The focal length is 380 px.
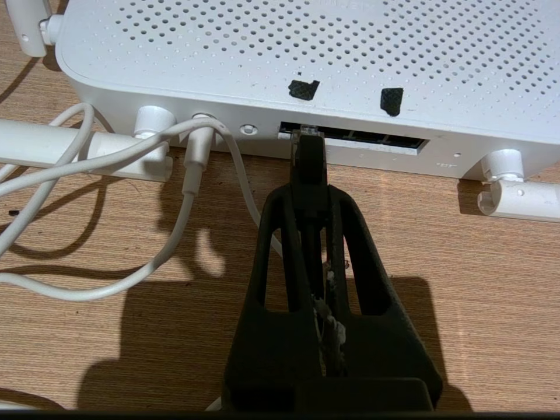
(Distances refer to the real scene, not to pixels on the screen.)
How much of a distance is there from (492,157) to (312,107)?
0.072 meters

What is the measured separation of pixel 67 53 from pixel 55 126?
25mm

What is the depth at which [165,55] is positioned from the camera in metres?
0.127

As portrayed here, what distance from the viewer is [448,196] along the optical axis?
16.1cm

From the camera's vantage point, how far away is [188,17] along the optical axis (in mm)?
132

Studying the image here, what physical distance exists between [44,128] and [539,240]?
0.641 ft

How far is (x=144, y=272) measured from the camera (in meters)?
0.112

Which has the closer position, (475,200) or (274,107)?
(274,107)

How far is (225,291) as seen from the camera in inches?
5.33

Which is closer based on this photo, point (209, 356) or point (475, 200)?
point (209, 356)

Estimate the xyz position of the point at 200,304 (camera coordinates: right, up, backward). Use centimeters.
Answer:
(-2.8, -3.3, -13.3)

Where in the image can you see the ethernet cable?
[309,130]

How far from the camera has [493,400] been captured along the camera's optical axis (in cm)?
13.3

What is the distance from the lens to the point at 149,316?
12.9cm

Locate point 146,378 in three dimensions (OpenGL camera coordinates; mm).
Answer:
(-44, -55, -122)

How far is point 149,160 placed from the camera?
124mm

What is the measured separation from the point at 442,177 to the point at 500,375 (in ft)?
0.266
